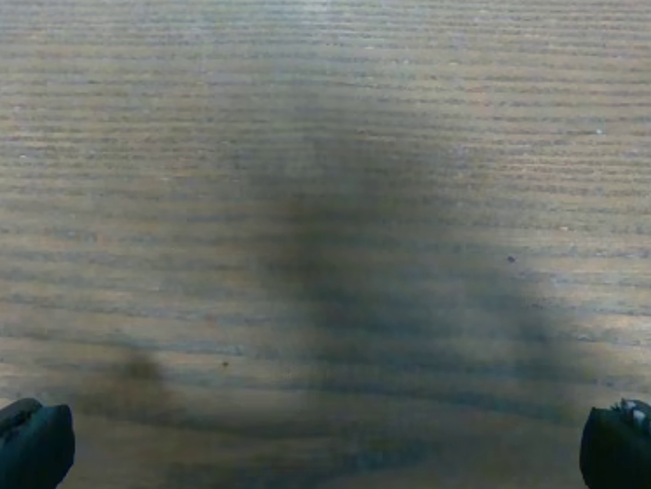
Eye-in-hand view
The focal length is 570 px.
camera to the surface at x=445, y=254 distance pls about 5.7 inches
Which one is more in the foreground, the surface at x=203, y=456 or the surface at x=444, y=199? the surface at x=203, y=456
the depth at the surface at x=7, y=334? about 5.5 inches
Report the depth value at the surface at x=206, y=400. about 5.2 inches
